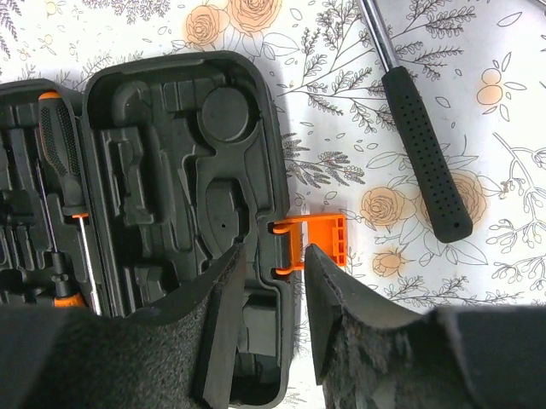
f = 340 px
In OpenGL-style texture coordinates with v = 0 at the bottom of the image, which has the smaller v, the orange latch at pixel (x=327, y=230) or the small screwdriver at pixel (x=57, y=134)?
a: the small screwdriver
b: the orange latch
Answer: b: the orange latch
When swapping the orange latch at pixel (x=327, y=230) and the small screwdriver at pixel (x=57, y=134), which object travels toward the right of the frame: the small screwdriver at pixel (x=57, y=134) or the orange latch at pixel (x=327, y=230)?
a: the orange latch
b: the small screwdriver
Answer: b: the small screwdriver
If you had to nudge the small screwdriver at pixel (x=57, y=134) into the gripper's reach, which direction, right or left, in the camera frame would you nudge it?
a: right
b: left
Answer: a: right
